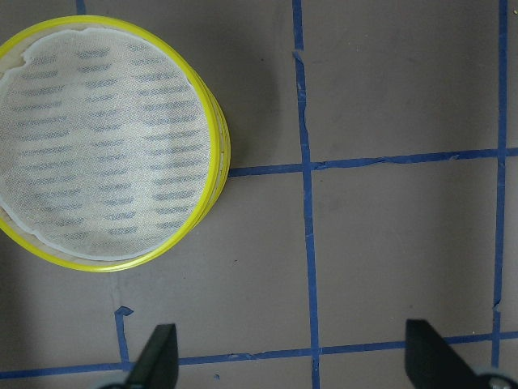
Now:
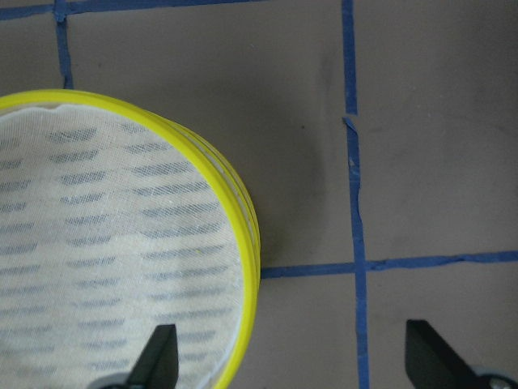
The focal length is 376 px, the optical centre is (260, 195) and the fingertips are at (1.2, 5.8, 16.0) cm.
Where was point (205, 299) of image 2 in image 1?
[187, 168]
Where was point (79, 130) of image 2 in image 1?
[98, 49]
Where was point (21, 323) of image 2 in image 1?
[59, 187]
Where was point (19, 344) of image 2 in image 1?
[58, 202]
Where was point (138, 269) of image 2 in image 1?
[141, 147]
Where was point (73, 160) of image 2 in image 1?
[94, 71]
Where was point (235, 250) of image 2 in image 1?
[207, 132]
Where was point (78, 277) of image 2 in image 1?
[99, 153]
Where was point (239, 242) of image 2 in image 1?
[209, 126]
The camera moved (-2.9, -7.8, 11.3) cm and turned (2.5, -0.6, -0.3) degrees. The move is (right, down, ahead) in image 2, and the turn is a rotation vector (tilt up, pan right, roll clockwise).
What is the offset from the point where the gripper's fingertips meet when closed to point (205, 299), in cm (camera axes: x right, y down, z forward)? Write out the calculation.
Match in image 1: (187, 168)
Lens distortion: small
With the camera's turn undone = (187, 168) rotated by (-2.5, 0.6, 0.3) degrees = (191, 184)
Shift in y = 184 - 299 = -115 px
Pixels from centre = 184 - 195 = -11 px
Depth = (focal length * move down - pixels from centre * move ahead) / shift = (376 * (-7.8) - (-11) * 11.3) / (-115) = (-2932.8 - (-124.3)) / (-115) = -2808.5 / (-115) = 24.4 cm
Right of the camera = (x - centre x) * depth / focal length = (205 - 260) * 24.4 / 376 = -3.6 cm
Down from the camera = (y - centre y) * depth / focal length = (299 - 195) * 24.4 / 376 = 6.7 cm
Offset = (right, down, depth) - fingertips = (-3.6, 6.7, 24.4) - (1.2, 5.8, 16.0) = (-4.8, 0.9, 8.4) cm
Between the fingers? no
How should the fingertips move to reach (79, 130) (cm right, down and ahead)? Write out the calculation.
Match in image 1: (98, 49)
Lens distortion: small
With the camera's turn undone = (98, 49) rotated by (-2.5, 0.6, 0.3) degrees = (106, 67)
Shift in y = 67 - 130 = -63 px
Pixels from centre = 67 - 195 = -128 px
Depth = (focal length * move down - pixels from centre * move ahead) / shift = (376 * (-7.8) - (-128) * 11.3) / (-63) = (-2932.8 - (-1446.4)) / (-63) = -1486.4 / (-63) = 23.6 cm
Right of the camera = (x - centre x) * depth / focal length = (79 - 260) * 23.6 / 376 = -11.4 cm
Down from the camera = (y - centre y) * depth / focal length = (130 - 195) * 23.6 / 376 = -4.1 cm
Offset = (right, down, depth) - fingertips = (-11.4, -4.1, 23.6) - (1.2, 5.8, 16.0) = (-12.6, -9.9, 7.6) cm
Between the fingers? no
